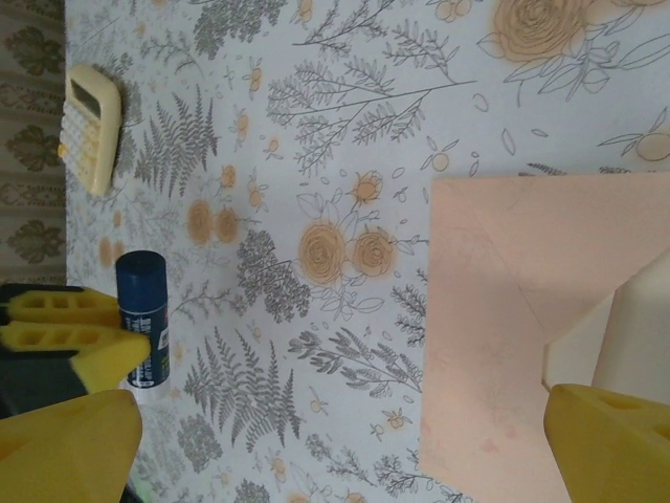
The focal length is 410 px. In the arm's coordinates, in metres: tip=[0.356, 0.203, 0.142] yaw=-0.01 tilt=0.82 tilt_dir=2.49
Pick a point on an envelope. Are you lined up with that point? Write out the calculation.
Envelope: pixel (487, 314)
Where the gripper would land if it went straight down: (518, 328)
Error right in the picture: about -0.014 m
Error up in the picture: about 0.005 m
Picture right, in the arm's axes = (cos(yaw), sin(yaw)) = (cos(-0.01), sin(-0.01)) = (1.000, -0.010)
Picture up, in the arm's axes = (-sin(yaw), cos(yaw)) = (0.010, 1.000)
Move = error right * picture right + error up * picture up = -0.014 * (1.000, -0.010) + 0.005 * (0.010, 1.000) = (-0.014, 0.005) m
Goal = tip + move = (0.356, 0.203) + (-0.014, 0.005) = (0.342, 0.208) m
Distance to move = sqrt((-0.014)^2 + 0.005^2) = 0.015 m
Lined up (within 0.02 m)? 0.015 < 0.02, so yes
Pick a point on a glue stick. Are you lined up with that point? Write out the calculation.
Glue stick: pixel (144, 314)
Where the gripper would land if it went straight down: (518, 328)
Error right in the picture: about -0.160 m
Error up in the picture: about 0.005 m
Picture right, in the arm's axes = (cos(yaw), sin(yaw)) = (cos(-0.01), sin(-0.01)) = (1.000, -0.010)
Picture up, in the arm's axes = (-sin(yaw), cos(yaw)) = (0.010, 1.000)
Move = error right * picture right + error up * picture up = -0.160 * (1.000, -0.010) + 0.005 * (0.010, 1.000) = (-0.160, 0.007) m
Goal = tip + move = (0.356, 0.203) + (-0.160, 0.007) = (0.196, 0.210) m
Distance to move = sqrt((-0.160)^2 + 0.007^2) = 0.160 m
Lined up (within 0.02 m)? 0.160 >= 0.02, so no
